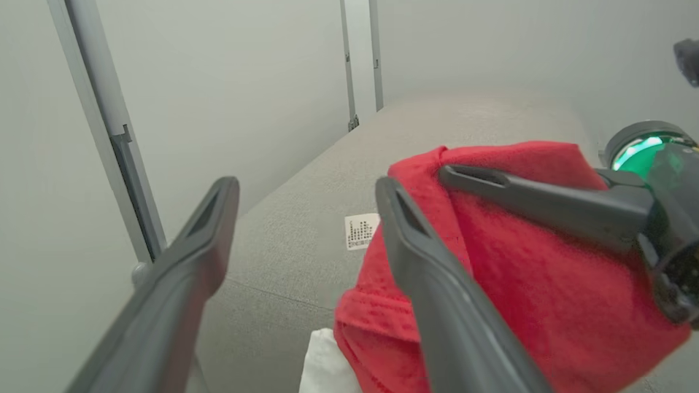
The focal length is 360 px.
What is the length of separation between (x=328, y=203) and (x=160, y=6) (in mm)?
516

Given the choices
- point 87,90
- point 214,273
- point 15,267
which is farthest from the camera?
point 87,90

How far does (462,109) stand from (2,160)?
0.972m

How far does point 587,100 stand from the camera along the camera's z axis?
3.840 feet

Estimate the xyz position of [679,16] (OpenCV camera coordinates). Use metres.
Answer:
(0.912, -0.496, 0.978)

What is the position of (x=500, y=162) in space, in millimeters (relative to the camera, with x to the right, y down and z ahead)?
(68, -16, 167)

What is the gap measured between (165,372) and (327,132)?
135.6 cm

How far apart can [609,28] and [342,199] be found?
1.048 meters

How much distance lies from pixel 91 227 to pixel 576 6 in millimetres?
1365

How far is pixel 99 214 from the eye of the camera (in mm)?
584

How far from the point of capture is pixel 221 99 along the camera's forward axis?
2.710 ft

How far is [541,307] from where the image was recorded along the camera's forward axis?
6.21 inches

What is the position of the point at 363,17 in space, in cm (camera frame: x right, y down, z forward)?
(5.9, -70.3, 135.3)

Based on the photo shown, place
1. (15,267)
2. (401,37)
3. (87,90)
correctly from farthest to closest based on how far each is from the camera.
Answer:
(401,37) > (87,90) > (15,267)

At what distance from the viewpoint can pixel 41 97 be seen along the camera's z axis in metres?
0.473

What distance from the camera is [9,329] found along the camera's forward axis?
0.477 m

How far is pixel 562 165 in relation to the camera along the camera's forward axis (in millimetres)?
158

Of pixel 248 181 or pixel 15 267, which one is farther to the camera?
pixel 248 181

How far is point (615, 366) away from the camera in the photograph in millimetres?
148

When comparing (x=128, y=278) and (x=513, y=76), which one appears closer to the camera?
(x=128, y=278)

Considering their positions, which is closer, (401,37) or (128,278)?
(128,278)

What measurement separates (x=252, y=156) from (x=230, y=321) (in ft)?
1.946

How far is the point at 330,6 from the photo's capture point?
50.78 inches
